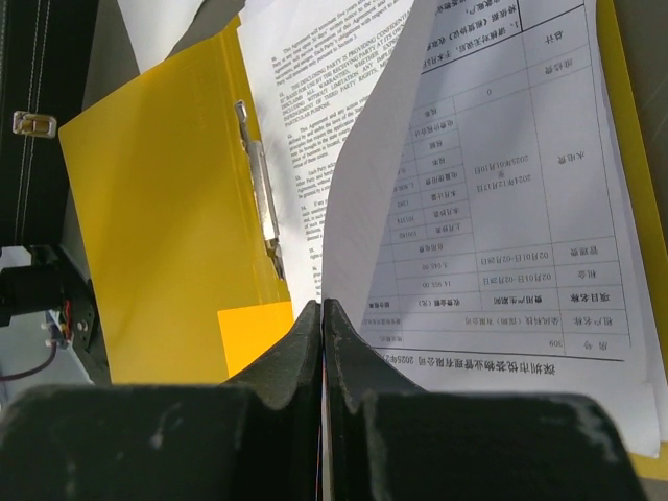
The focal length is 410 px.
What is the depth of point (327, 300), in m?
0.14
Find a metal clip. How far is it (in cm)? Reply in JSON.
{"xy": [254, 148], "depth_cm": 28.1}
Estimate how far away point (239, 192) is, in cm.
32.5
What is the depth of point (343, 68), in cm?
25.5
